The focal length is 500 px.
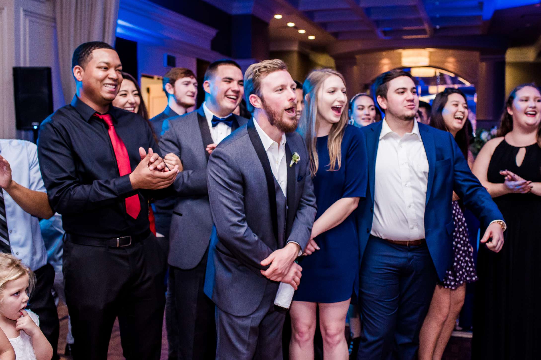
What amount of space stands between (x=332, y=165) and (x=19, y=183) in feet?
4.78

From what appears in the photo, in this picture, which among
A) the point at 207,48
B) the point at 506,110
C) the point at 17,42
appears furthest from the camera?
the point at 207,48

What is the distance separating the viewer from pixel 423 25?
10.4m

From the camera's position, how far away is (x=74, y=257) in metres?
2.12

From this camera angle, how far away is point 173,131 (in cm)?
267

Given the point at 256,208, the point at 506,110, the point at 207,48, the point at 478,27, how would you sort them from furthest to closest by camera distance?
the point at 478,27
the point at 207,48
the point at 506,110
the point at 256,208

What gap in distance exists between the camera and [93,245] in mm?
2127

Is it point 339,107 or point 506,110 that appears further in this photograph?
point 506,110

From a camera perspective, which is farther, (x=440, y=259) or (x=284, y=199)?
(x=440, y=259)

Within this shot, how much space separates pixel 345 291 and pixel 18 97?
3.56 metres

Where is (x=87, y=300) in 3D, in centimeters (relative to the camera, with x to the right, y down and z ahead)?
(-77, 51, 211)

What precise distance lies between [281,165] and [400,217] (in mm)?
760

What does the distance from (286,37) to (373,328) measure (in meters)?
10.3

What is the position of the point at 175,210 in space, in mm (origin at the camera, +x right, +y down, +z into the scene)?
(-494, 156, 2606)

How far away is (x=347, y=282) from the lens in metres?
2.39

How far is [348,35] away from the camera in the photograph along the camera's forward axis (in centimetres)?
1171

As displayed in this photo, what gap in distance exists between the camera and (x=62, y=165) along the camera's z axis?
207 cm

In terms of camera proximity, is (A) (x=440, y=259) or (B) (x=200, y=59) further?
(B) (x=200, y=59)

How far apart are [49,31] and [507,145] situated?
433 centimetres

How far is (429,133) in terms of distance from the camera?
8.56 feet

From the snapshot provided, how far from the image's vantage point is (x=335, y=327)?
94.8 inches

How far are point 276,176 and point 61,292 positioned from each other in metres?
1.70

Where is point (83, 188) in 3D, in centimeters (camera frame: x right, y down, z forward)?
(-75, 3, 202)
